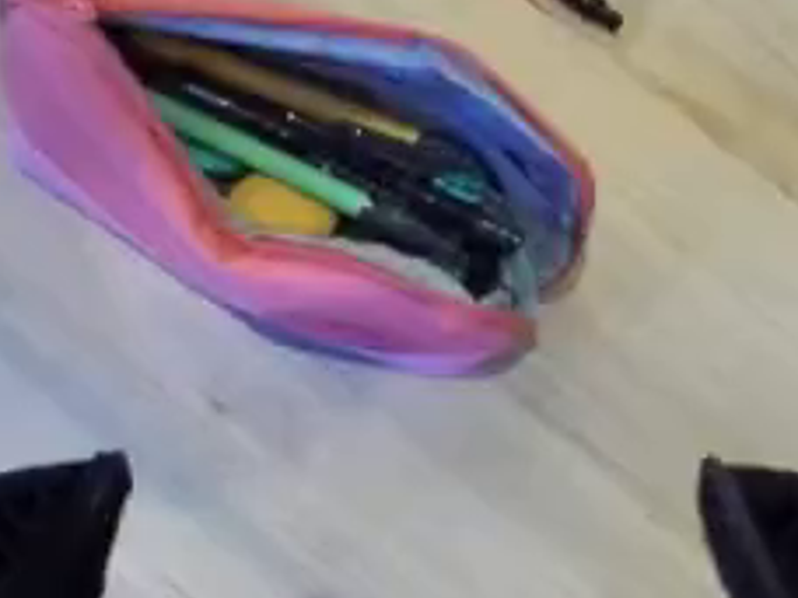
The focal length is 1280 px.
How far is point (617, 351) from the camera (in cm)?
50.5
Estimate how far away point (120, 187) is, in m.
0.45
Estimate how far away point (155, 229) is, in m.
0.45
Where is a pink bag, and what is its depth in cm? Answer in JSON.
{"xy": [334, 299], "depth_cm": 42.4}
